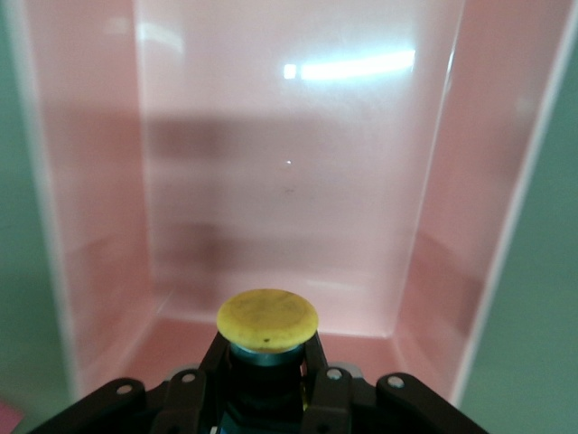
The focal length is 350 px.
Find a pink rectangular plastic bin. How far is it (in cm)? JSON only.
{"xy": [334, 153], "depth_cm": 25.9}
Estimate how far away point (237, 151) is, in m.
0.262
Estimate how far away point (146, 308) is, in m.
0.300
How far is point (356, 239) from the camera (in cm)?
28.1
